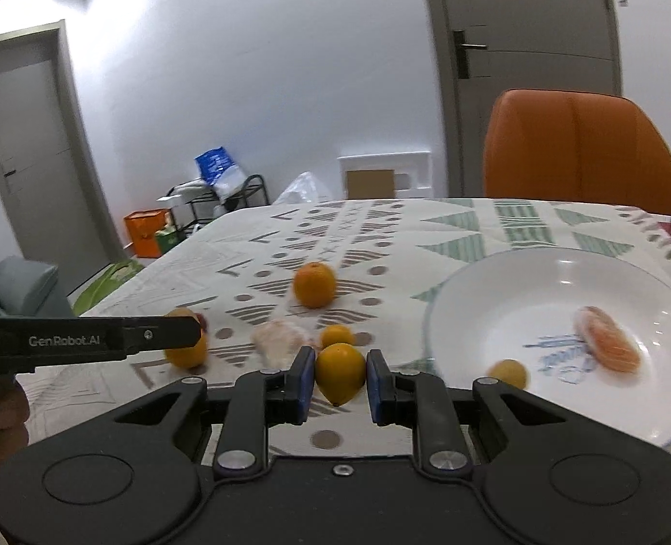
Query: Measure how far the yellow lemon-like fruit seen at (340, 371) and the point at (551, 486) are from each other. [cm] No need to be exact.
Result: 9 centimetres.
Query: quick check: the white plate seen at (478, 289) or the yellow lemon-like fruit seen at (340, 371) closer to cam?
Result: The yellow lemon-like fruit.
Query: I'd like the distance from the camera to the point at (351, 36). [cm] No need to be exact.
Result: 144 centimetres.
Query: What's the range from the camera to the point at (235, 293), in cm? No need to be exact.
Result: 36 centimetres.
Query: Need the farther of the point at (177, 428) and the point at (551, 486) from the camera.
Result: The point at (177, 428).
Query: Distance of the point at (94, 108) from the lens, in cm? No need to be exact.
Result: 205 centimetres.
